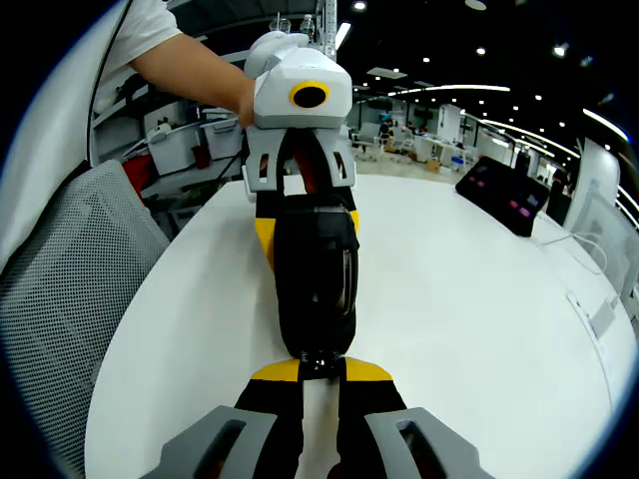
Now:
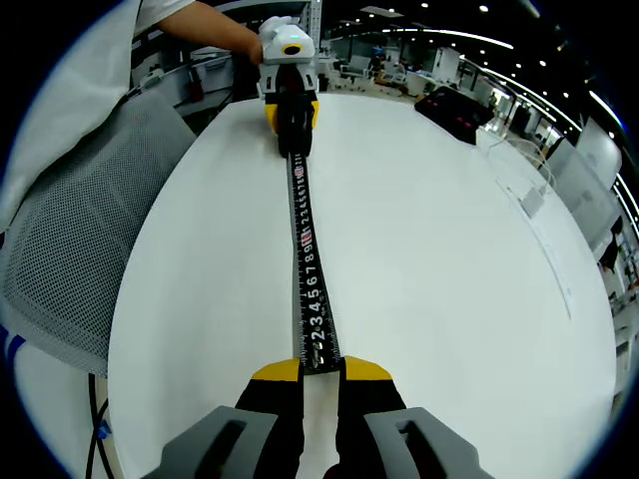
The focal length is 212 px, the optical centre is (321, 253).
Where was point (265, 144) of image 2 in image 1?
[254, 295]
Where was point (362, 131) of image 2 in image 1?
[416, 257]
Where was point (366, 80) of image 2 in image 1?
[377, 148]
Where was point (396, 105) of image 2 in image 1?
[432, 185]
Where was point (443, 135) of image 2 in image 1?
[503, 234]
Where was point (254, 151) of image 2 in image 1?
[234, 314]
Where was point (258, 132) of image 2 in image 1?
[247, 256]
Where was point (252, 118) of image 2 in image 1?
[244, 219]
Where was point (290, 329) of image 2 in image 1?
out of view
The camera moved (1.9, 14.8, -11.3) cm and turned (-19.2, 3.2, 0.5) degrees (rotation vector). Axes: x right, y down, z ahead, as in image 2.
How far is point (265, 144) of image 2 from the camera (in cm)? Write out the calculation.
Same point in image 1: (254, 295)
Lens distortion: too large to triangulate
Estimated depth ≈ 28.8 cm
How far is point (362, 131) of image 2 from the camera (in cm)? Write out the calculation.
Same point in image 1: (416, 257)
Lens distortion: too large to triangulate
Estimated depth ≈ 32.6 cm
